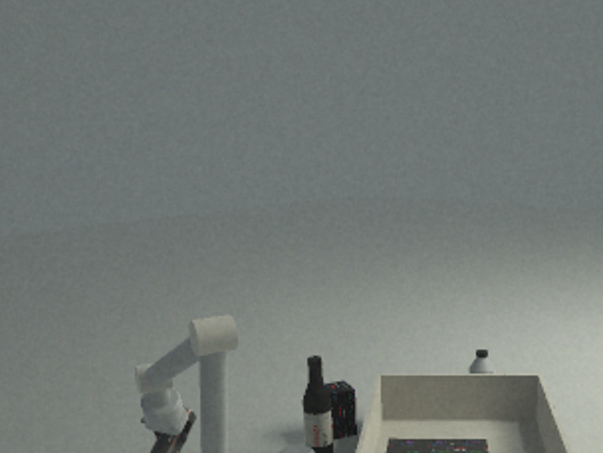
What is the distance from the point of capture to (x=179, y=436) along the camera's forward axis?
1.46 m

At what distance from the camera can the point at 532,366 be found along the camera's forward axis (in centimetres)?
200.4

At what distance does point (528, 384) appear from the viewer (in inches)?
63.13

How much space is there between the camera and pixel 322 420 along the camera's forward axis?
4.830ft

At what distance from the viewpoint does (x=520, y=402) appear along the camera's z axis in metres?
1.61

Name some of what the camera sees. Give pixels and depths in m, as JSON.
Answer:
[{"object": "box", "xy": [342, 410], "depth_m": 1.598}]

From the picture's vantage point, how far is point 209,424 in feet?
3.55
